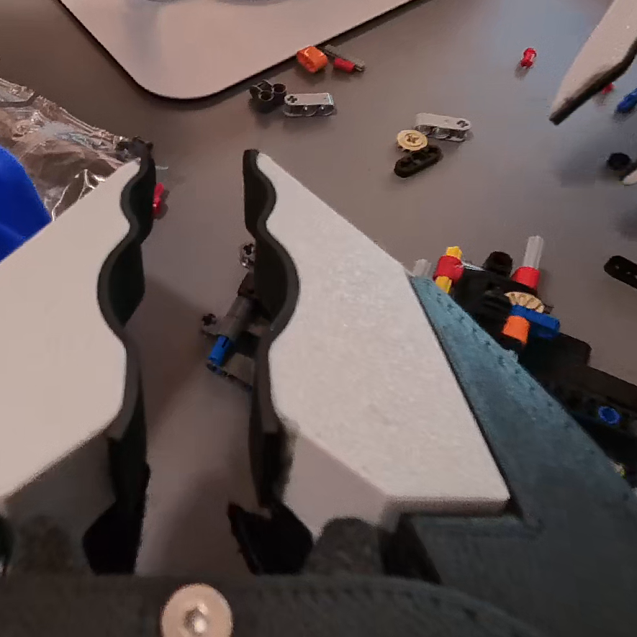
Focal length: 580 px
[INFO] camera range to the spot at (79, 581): 5 cm.
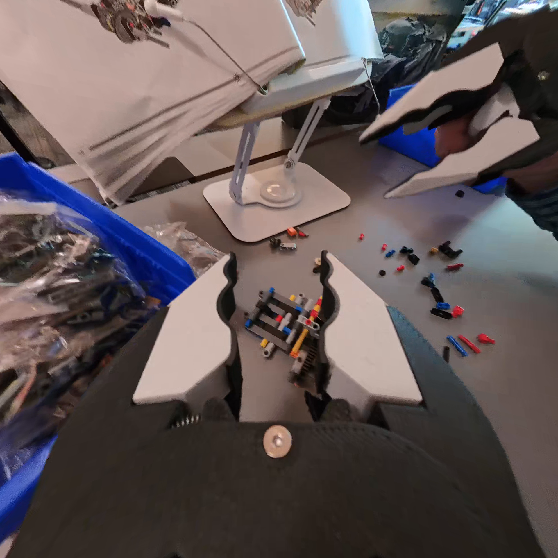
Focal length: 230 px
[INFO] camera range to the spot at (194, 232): 35 cm.
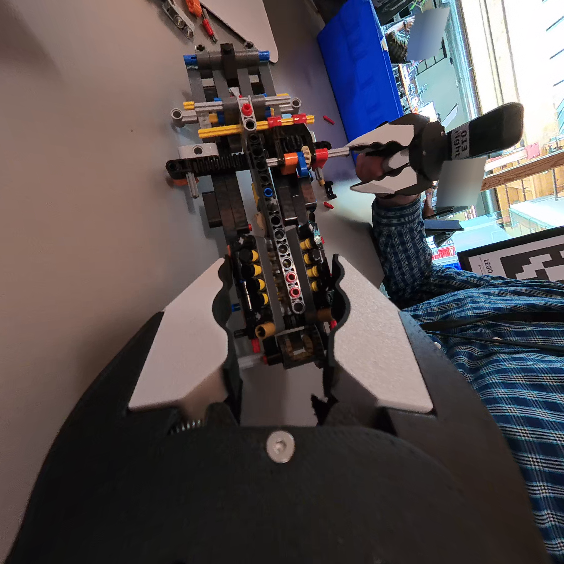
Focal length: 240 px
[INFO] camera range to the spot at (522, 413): 22 cm.
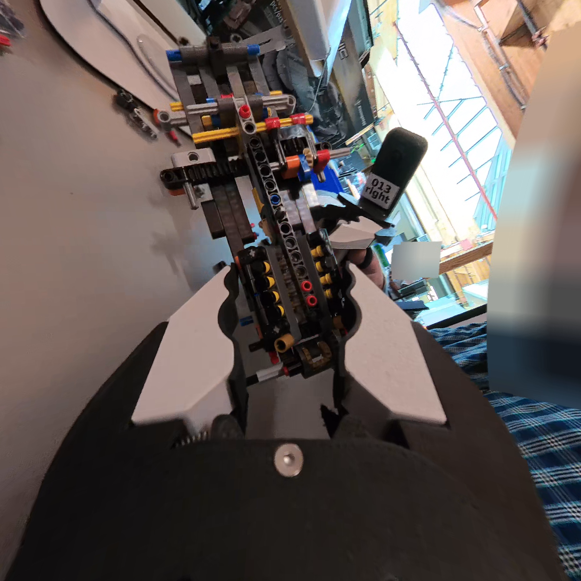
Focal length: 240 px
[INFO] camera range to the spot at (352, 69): 57 cm.
